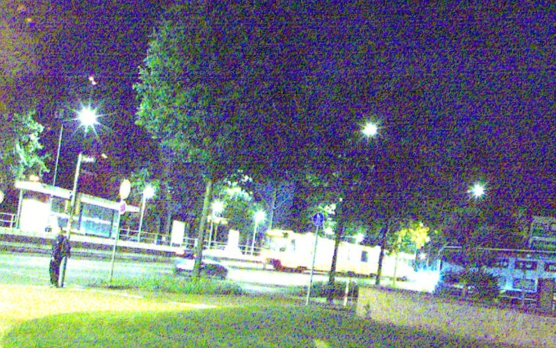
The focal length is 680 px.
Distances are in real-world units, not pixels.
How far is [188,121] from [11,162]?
35.6 meters

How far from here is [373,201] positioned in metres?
39.5

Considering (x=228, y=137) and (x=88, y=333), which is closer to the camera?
(x=88, y=333)

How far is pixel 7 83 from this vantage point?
55.6 meters

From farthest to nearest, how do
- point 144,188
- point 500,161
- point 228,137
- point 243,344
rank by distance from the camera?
point 144,188 > point 500,161 > point 228,137 > point 243,344

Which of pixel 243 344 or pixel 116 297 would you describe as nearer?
pixel 243 344

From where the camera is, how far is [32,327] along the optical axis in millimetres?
9057

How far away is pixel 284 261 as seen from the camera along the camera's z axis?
60.7 meters

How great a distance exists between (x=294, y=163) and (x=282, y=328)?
18.1 m

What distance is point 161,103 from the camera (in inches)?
979

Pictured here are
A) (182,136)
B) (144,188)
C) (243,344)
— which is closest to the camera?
(243,344)

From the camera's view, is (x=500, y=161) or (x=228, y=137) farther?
(x=500, y=161)

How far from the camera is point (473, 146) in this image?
64656 mm

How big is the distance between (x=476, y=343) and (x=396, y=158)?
29723 millimetres

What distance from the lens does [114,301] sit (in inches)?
624

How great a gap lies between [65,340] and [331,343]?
3.20 metres

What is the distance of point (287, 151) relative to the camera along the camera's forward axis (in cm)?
2433

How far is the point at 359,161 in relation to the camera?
36.4 metres

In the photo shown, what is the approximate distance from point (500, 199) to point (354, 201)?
33.0m

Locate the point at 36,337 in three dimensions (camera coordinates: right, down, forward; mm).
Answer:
(-2990, 1937, 8028)

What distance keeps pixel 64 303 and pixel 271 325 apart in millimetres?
6981

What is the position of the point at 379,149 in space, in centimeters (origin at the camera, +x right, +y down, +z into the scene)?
(504, -111, 3656)

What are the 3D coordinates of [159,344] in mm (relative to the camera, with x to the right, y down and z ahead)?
(-1312, 1807, 7350)
